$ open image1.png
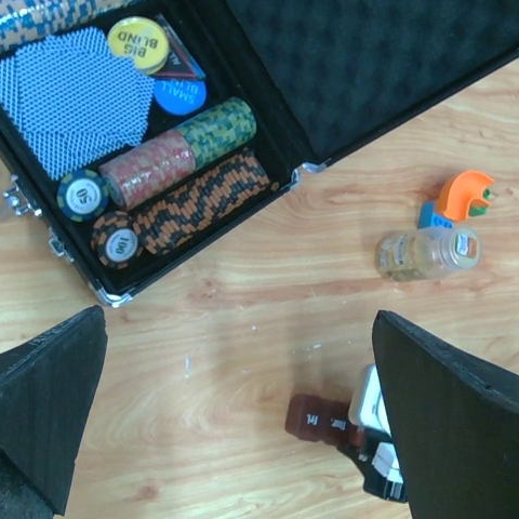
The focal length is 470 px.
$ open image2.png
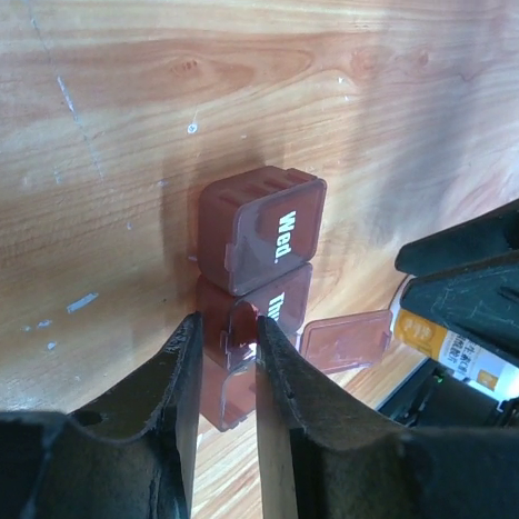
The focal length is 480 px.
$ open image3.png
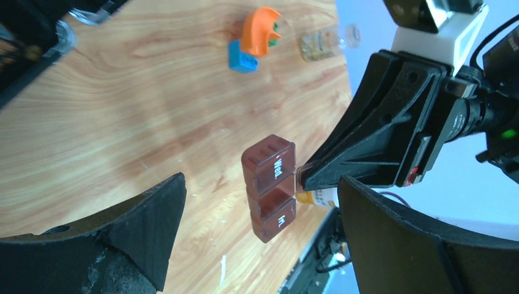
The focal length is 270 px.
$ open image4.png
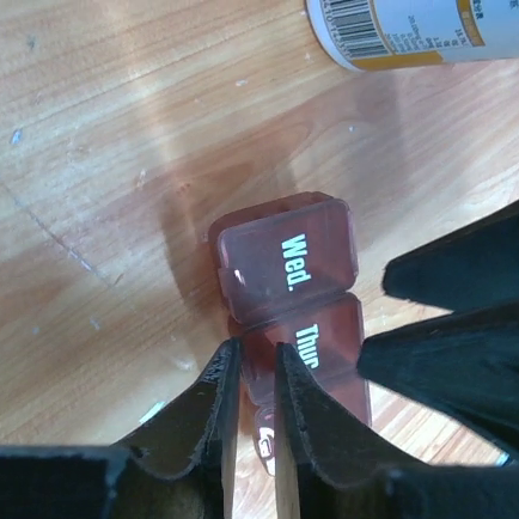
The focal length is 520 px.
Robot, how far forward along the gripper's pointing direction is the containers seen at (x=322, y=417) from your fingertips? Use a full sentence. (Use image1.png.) The approach depth from the fingertips to the containers seen at (x=322, y=417) is about 73 millimetres.
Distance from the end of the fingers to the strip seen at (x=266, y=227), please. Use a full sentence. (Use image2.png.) Measured from the fingertips, the strip seen at (x=266, y=227) is 36 millimetres away.
